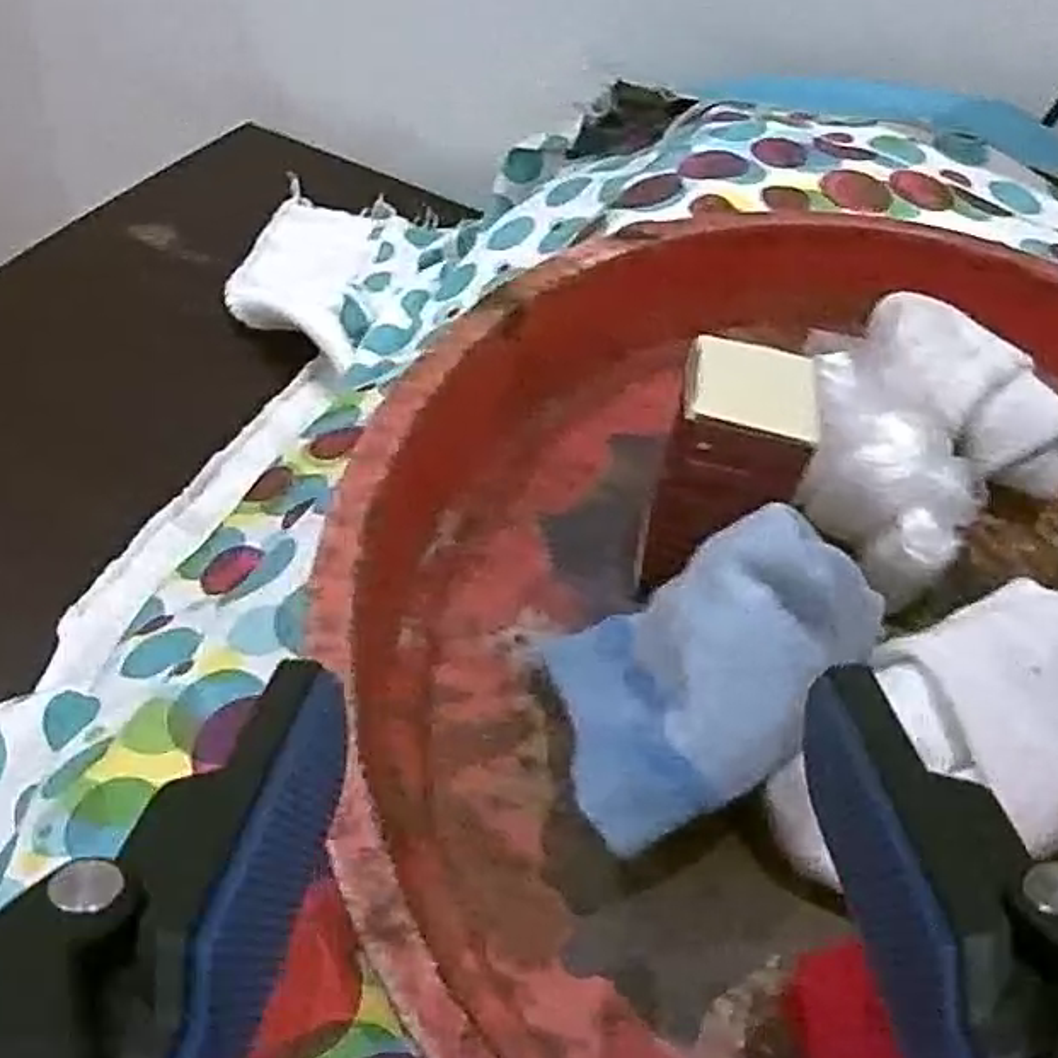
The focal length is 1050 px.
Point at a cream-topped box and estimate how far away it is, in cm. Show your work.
Position in the image: (745, 418)
Edges: (662, 456), (794, 490)
Apparent span = sqrt((794 - 662)^2 + (490 - 456)^2) = 136 px
Actual span: about 2.9 cm
Depth = focal length * actual span / apparent span = 1050 * 2.9 / 136 = 22.4 cm
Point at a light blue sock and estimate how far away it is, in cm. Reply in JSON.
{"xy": [711, 689], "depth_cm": 17.6}
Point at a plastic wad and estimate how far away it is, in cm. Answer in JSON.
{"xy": [890, 469], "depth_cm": 25.0}
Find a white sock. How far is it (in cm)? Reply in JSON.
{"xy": [1017, 724], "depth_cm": 18.2}
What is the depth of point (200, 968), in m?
0.07
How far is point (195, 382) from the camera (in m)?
0.50
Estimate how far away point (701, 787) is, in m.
0.17
